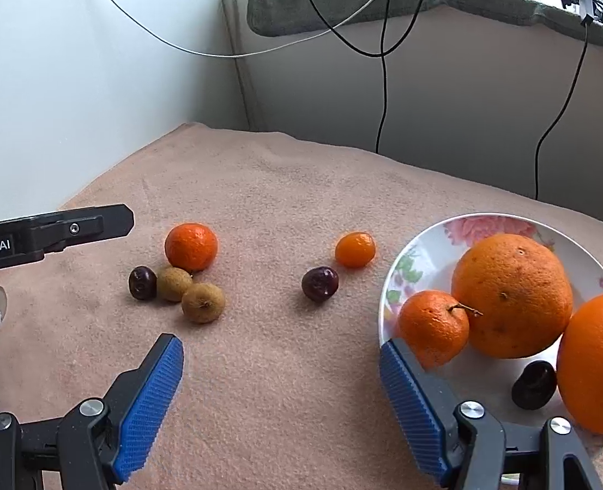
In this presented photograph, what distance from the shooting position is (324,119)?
0.500 meters

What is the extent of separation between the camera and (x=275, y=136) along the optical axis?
39.3cm

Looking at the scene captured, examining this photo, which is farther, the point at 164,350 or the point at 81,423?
the point at 164,350

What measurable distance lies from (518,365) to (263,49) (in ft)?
1.742

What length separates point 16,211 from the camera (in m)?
0.279

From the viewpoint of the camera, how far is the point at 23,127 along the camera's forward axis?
0.258 metres

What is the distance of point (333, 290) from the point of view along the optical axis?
0.210m

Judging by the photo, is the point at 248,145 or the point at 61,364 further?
the point at 248,145

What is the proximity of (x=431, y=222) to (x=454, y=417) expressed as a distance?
207mm

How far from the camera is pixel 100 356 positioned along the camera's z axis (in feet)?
0.632

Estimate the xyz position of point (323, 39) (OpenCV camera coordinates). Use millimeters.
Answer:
(35, -291, 412)

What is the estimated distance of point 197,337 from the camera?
0.202 m

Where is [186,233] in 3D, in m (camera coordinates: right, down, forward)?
(-0.082, -0.009, 0.231)

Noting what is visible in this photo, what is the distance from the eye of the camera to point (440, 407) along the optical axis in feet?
0.240

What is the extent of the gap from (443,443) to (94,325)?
0.792 ft

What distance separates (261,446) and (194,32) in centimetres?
52.8

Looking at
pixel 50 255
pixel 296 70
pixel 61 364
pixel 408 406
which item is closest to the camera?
pixel 408 406
